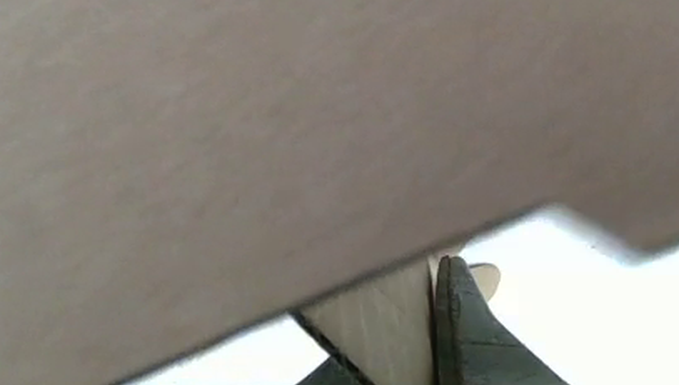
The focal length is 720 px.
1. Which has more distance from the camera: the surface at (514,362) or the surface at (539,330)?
The surface at (539,330).
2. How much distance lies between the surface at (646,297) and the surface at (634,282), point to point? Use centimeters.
Approximately 1.0 cm.
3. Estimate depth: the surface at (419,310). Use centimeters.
Approximately 11.4 cm.
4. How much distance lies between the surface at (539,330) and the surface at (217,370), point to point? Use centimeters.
Approximately 14.8 cm.
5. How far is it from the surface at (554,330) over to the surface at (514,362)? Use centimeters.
Approximately 24.3 cm.
